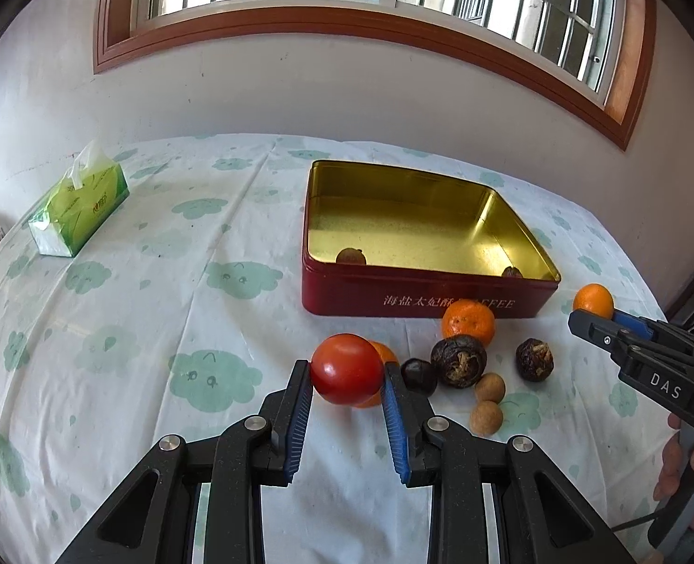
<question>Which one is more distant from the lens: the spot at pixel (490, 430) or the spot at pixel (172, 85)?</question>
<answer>The spot at pixel (172, 85)</answer>
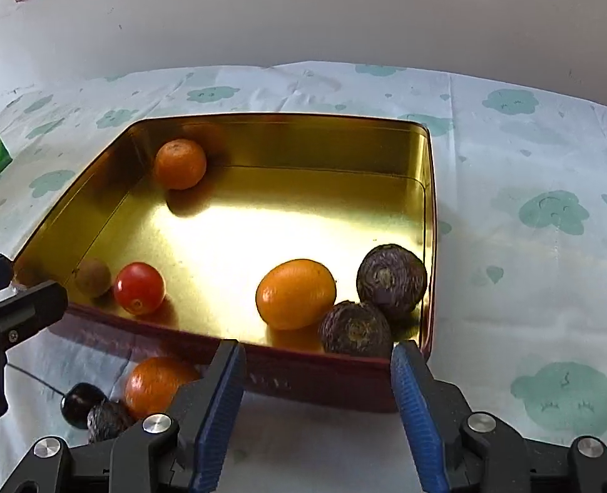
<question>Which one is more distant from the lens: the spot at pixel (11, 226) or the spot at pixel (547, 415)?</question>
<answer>The spot at pixel (11, 226)</answer>
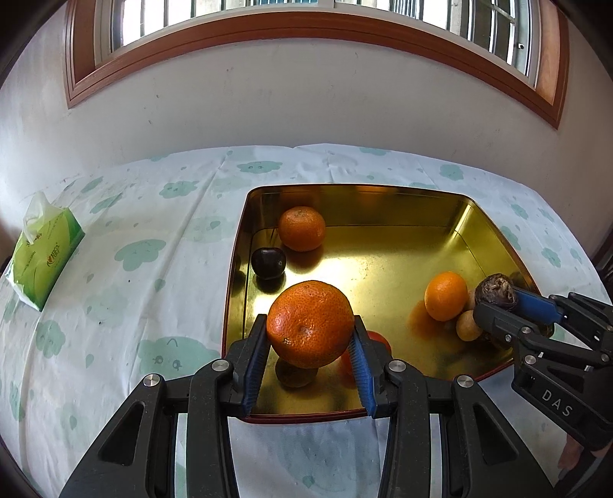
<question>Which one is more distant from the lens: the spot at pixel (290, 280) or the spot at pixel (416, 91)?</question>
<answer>The spot at pixel (416, 91)</answer>
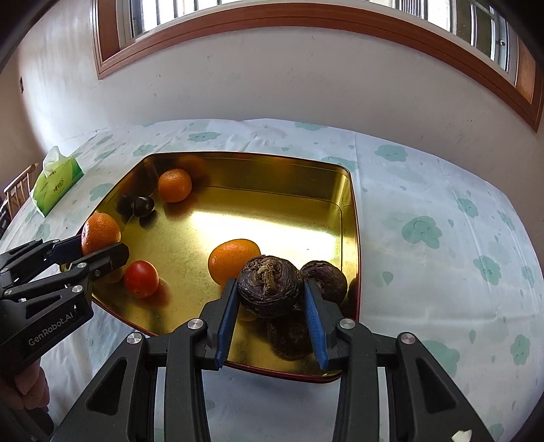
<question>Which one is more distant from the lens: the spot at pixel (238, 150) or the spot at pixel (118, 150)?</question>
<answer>The spot at pixel (118, 150)</answer>
